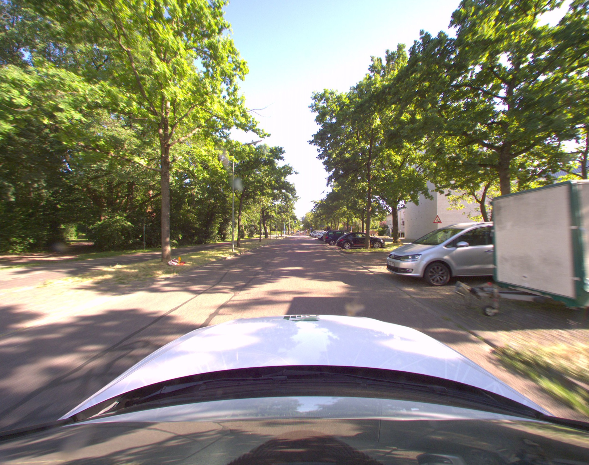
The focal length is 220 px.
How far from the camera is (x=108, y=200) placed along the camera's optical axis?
2004 centimetres

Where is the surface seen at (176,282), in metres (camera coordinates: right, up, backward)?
(-3.93, -1.64, -7.12)

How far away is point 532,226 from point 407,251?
9.10ft

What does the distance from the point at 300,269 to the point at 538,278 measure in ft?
21.5

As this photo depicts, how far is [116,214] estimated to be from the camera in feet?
65.2

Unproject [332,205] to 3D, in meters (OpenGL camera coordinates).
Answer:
(4.42, 3.35, -29.16)

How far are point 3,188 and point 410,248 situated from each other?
59.3ft

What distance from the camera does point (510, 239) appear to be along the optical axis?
4.46 metres

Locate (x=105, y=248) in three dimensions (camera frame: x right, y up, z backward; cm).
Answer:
(-1562, -142, -1780)

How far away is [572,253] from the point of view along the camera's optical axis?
11.2ft

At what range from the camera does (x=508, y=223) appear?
452cm

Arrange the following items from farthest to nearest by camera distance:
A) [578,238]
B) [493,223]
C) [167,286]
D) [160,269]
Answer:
[160,269] > [167,286] > [493,223] > [578,238]

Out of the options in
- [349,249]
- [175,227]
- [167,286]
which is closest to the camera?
[167,286]

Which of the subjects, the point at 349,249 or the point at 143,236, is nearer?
the point at 349,249

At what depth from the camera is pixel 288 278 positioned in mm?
7225

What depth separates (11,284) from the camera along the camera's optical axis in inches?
255

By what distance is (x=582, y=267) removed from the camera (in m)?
3.43

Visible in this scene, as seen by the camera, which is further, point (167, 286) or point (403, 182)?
point (403, 182)

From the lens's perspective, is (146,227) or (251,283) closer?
(251,283)

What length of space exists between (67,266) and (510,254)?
15.1 metres

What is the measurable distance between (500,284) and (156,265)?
11473mm

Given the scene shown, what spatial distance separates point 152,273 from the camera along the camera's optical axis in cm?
836

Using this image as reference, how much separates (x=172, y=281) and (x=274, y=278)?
136 inches
